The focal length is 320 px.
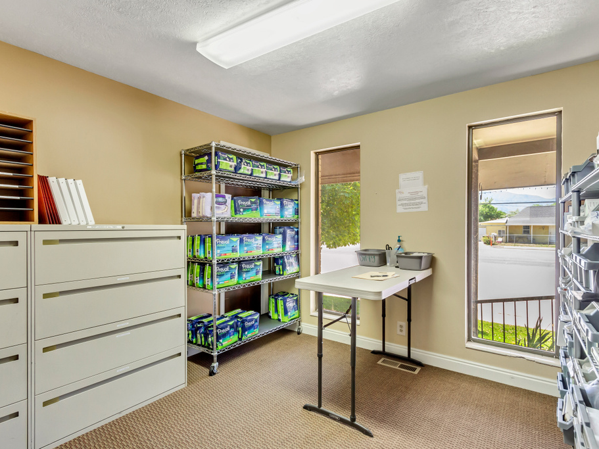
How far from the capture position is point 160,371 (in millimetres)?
2289

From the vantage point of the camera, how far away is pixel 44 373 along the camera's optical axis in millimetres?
1747

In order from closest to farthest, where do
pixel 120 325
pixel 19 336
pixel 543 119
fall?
pixel 19 336 → pixel 120 325 → pixel 543 119

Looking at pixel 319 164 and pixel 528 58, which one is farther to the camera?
pixel 319 164

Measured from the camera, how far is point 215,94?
2749mm

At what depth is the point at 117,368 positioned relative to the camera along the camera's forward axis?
2039 mm

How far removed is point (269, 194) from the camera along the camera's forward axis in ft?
12.8

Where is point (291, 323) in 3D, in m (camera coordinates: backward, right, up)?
(-3.57, -0.09, -1.12)

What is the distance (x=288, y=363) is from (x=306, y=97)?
2404 mm

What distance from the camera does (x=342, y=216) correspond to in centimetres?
355

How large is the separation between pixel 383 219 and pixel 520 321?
55.7 inches

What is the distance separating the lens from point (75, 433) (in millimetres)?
1859

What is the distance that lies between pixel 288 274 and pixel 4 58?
9.31 ft

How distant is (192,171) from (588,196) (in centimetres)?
309

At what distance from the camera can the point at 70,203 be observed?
2018mm

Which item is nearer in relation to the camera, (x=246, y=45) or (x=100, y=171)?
(x=246, y=45)

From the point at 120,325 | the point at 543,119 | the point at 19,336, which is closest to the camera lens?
the point at 19,336

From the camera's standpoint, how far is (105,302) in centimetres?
200

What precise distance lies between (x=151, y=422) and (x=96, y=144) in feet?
6.57

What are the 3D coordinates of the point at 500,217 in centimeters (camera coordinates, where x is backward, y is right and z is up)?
(-265, 170, 6)

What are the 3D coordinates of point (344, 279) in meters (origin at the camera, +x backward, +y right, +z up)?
(-2.26, 0.33, -0.39)

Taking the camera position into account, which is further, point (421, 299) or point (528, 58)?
point (421, 299)

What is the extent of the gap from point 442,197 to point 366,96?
3.66ft
